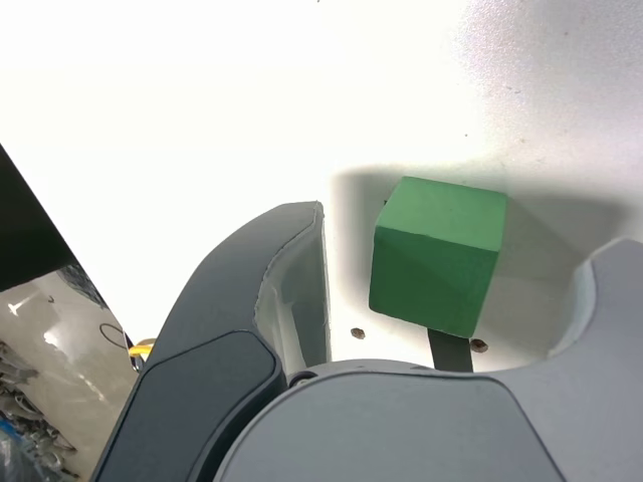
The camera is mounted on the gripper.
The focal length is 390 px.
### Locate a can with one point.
Can not visible

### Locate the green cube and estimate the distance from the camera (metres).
(437, 256), 0.127 m

